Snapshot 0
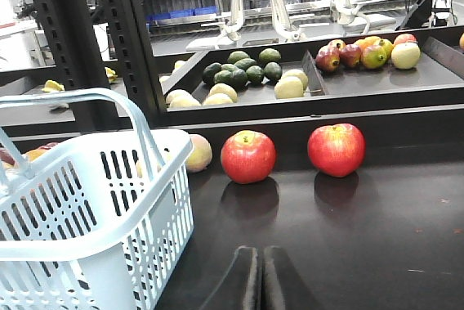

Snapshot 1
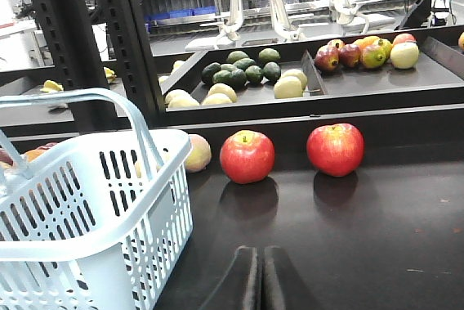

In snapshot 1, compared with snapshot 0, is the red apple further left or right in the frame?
left
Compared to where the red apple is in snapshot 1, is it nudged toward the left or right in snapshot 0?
right
